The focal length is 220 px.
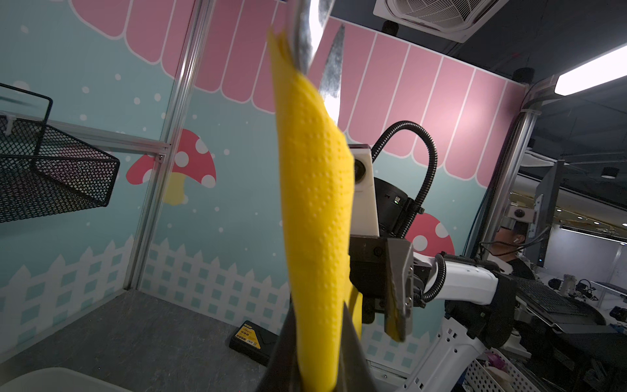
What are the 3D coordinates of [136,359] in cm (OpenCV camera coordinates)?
(-41.1, 36.0, 49.5)

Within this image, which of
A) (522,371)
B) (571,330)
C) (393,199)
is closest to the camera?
(393,199)

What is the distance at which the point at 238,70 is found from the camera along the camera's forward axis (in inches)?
27.12

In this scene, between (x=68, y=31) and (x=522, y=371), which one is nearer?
(x=68, y=31)

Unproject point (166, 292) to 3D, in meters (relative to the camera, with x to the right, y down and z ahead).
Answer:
(-0.510, 0.324, 0.735)

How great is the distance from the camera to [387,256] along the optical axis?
0.535ft

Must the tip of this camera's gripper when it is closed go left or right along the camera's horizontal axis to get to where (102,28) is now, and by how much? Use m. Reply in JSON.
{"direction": "left", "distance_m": 0.445}

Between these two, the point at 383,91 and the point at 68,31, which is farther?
the point at 383,91

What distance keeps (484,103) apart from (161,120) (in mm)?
981

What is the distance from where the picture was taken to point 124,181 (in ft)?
1.981

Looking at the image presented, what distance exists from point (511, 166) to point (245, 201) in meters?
0.815

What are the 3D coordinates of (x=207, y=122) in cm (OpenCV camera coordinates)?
(-35.4, -20.0, 70.2)

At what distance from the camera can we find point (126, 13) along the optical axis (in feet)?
1.596

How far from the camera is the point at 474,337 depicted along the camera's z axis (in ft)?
1.269

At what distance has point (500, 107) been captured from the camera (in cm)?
66.5

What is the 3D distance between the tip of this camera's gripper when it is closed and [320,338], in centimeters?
4.3

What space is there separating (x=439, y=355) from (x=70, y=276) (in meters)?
0.846

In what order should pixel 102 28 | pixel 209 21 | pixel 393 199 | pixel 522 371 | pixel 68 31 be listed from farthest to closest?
pixel 522 371
pixel 209 21
pixel 102 28
pixel 68 31
pixel 393 199

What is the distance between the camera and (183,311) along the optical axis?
666mm

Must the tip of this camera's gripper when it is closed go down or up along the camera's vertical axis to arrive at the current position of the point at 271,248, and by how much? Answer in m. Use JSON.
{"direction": "down", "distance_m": 0.128}

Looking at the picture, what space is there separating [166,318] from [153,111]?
553 mm

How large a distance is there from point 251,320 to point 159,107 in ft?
2.235

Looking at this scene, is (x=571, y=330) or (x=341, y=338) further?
(x=571, y=330)

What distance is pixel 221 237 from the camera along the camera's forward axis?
0.716 meters

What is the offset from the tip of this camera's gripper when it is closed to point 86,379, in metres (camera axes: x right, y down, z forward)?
(-0.393, 0.251, 0.279)

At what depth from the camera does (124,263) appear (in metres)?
0.684

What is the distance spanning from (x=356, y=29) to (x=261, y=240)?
26.69 inches
